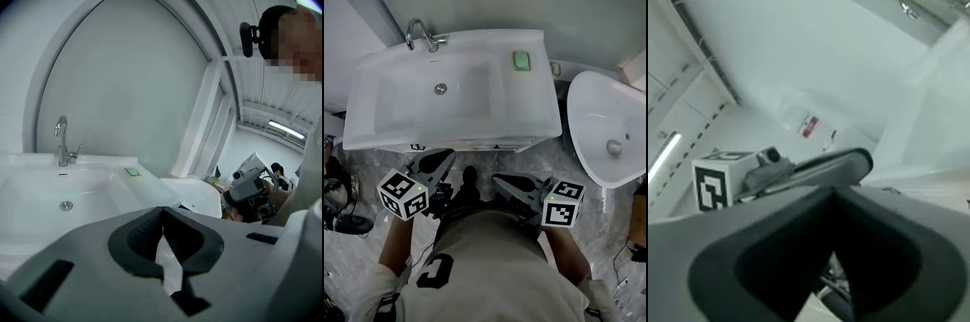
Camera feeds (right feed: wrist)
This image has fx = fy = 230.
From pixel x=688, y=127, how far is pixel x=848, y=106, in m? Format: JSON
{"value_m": 3.37}
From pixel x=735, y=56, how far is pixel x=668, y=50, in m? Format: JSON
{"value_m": 0.85}
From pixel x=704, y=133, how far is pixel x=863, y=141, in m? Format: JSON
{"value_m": 3.66}
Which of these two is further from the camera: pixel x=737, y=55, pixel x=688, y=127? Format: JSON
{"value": "pixel x=688, y=127"}
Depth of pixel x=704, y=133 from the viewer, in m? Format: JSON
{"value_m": 4.59}
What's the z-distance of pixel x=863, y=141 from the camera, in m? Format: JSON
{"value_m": 2.07}
